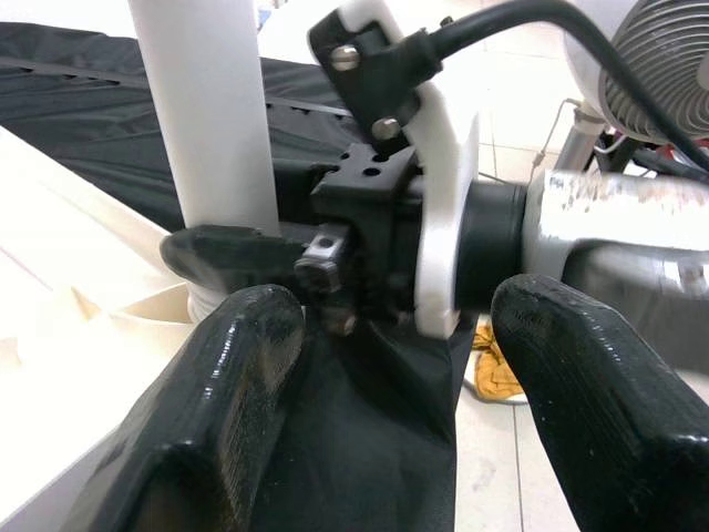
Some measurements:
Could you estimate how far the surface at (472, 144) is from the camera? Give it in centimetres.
12.8cm
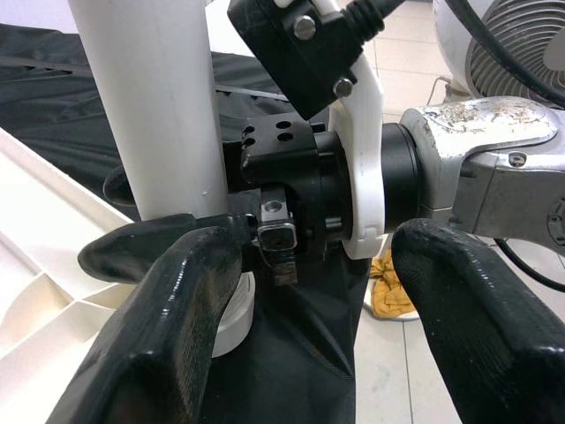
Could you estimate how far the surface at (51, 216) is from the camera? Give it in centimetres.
22.7cm
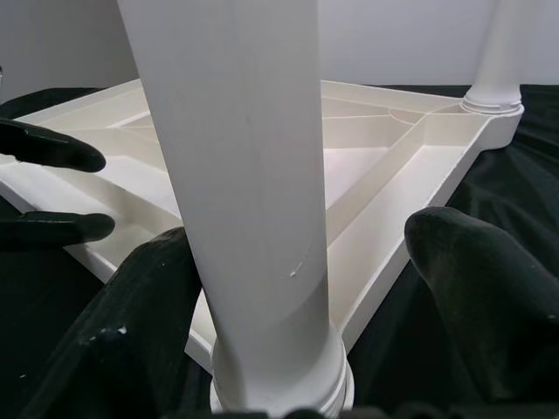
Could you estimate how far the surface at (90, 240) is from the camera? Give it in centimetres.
20.6cm
